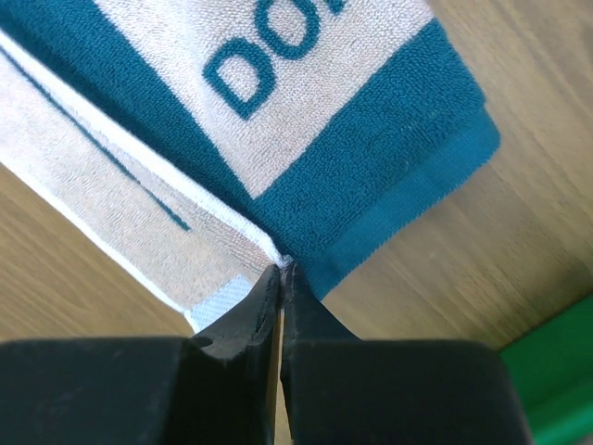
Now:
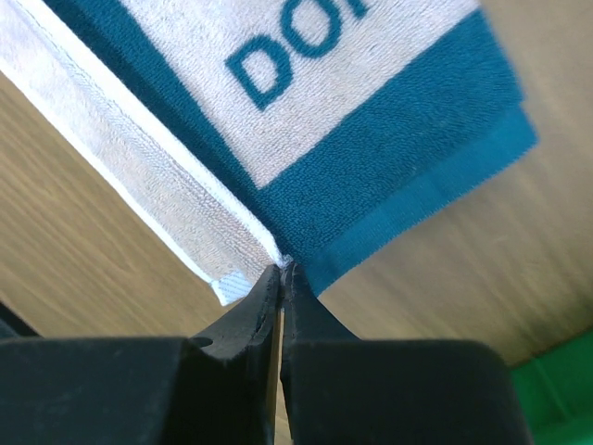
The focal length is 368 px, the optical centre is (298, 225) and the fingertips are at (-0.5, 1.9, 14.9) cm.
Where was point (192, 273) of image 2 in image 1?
[156, 305]
